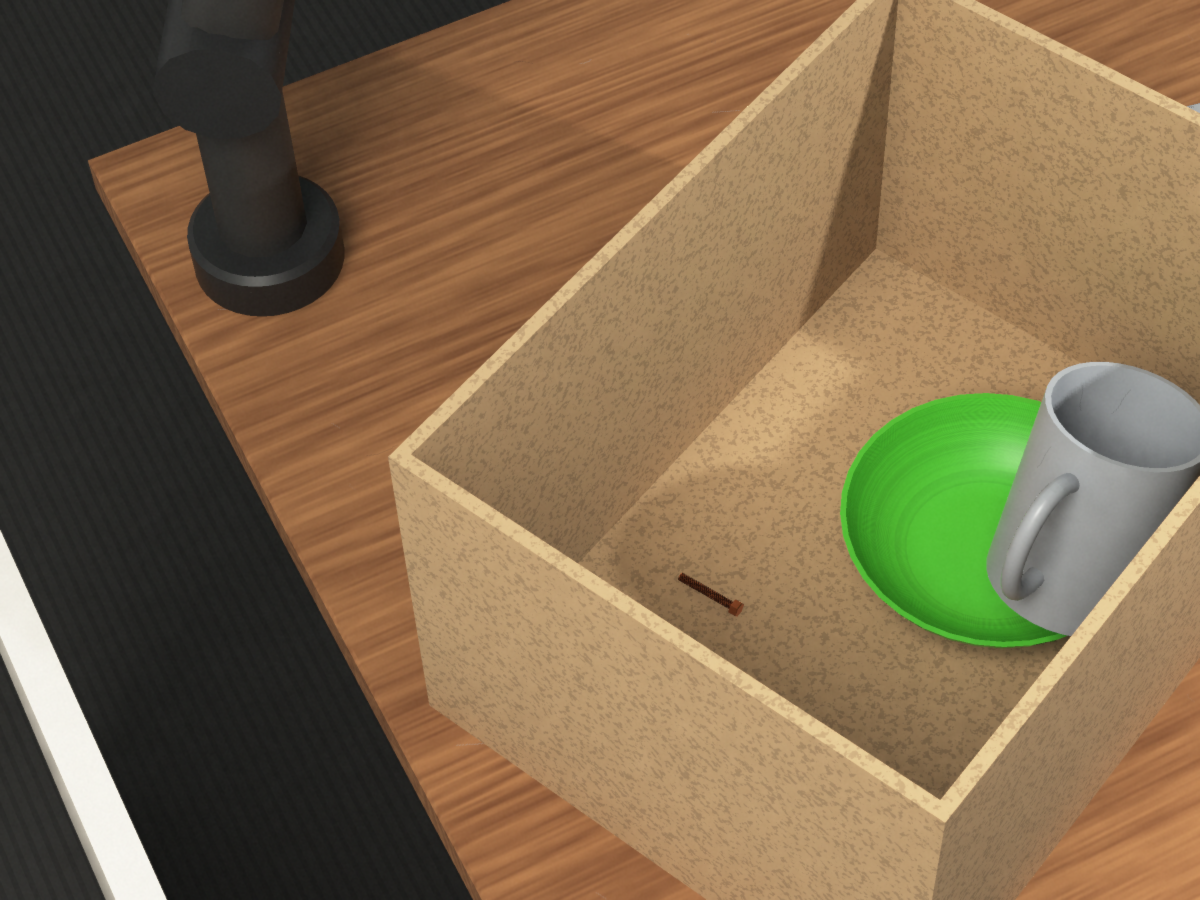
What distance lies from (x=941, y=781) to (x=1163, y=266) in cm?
29.6

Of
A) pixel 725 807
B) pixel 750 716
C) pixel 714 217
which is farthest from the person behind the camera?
pixel 714 217

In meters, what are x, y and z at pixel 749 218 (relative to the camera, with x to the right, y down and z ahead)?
(0.077, -0.120, 1.310)

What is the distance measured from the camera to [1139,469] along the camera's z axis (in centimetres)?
118.8

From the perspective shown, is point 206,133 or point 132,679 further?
point 132,679

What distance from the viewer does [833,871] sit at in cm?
112.3

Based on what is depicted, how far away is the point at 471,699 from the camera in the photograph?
126.9 cm

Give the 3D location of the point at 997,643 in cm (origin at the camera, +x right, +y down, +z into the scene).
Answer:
(20.1, 9.8, 127.9)

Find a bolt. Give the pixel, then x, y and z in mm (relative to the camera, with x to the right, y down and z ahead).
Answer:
[712,594], at (60, 76, 1338)

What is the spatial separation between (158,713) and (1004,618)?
102.4 centimetres

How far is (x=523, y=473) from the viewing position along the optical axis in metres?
1.244

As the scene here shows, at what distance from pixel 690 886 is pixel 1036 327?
1.301 feet

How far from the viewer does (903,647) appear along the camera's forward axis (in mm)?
1322

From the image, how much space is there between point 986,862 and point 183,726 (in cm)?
114.3

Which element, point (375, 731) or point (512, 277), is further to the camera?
point (375, 731)

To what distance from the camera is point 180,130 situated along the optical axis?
1559 millimetres

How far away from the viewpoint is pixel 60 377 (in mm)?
2370

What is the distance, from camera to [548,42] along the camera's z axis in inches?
62.79
